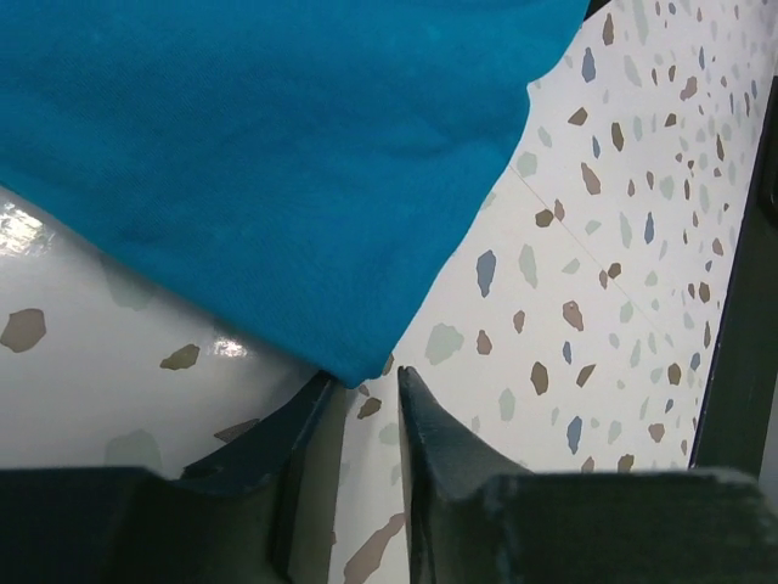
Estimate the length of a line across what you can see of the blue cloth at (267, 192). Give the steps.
Physical span: about 14.2 cm
Edges: (17, 192), (486, 192)
Span in the image = 486 - 17 = 469 px
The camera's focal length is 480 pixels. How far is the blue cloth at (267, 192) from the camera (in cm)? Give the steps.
Distance from the camera = focal length * physical span / span in the image = 480 * 14.2 / 469 = 14.5 cm
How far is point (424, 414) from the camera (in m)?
0.101
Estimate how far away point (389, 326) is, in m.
0.149
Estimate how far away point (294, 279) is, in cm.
13.4
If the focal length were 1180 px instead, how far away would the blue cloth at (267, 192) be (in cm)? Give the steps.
Distance from the camera = focal length * physical span / span in the image = 1180 * 14.2 / 469 = 35.7 cm
